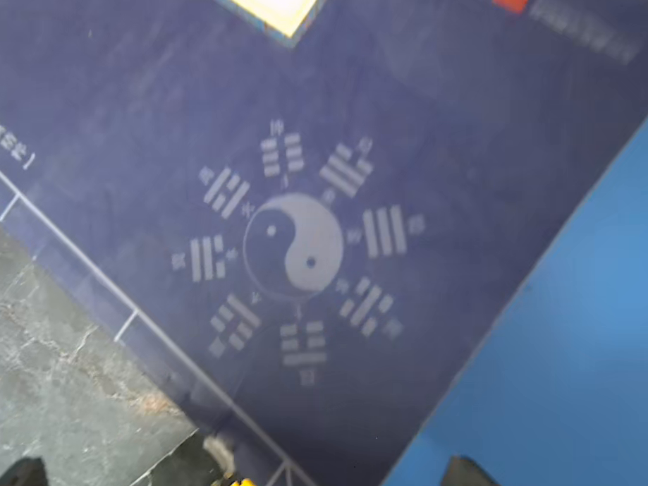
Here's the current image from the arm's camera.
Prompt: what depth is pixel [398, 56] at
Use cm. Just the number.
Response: 11.9

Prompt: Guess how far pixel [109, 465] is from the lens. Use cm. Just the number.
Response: 27.9

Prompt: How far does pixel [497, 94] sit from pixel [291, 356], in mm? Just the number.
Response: 74

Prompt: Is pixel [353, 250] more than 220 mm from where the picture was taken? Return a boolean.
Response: false

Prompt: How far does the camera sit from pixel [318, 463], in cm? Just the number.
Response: 11.0

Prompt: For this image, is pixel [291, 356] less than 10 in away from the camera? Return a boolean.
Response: true

